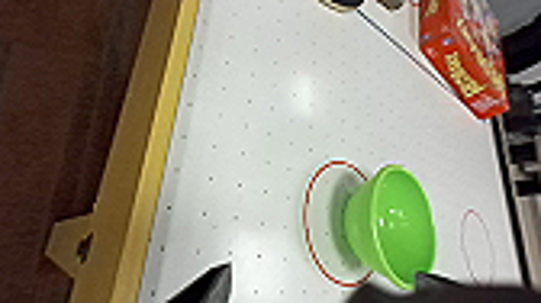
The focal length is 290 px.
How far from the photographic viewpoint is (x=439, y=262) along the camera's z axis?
402mm

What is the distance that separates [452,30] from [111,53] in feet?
3.179

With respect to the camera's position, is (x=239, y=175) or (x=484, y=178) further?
(x=484, y=178)

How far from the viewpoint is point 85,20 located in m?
0.943

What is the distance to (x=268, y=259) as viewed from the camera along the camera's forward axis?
0.773ft

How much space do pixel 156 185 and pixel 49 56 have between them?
0.945 meters

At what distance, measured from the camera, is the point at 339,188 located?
31.0 centimetres

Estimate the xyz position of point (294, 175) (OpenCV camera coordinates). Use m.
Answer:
(0.023, 0.023, 0.275)

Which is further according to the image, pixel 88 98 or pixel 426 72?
pixel 88 98

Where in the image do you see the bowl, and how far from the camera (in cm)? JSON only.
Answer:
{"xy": [391, 227], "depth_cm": 32.2}

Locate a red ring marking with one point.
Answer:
(326, 220)

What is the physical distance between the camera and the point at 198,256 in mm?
202

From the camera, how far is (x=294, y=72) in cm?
30.7

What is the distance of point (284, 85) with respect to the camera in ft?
0.965

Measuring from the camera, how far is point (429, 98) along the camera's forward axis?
1.665 feet

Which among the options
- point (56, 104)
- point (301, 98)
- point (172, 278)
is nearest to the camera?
point (172, 278)

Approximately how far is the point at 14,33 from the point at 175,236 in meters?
0.983

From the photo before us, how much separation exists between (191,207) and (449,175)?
0.449 metres

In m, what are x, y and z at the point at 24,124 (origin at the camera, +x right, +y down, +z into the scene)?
(-0.662, -0.074, 0.784)
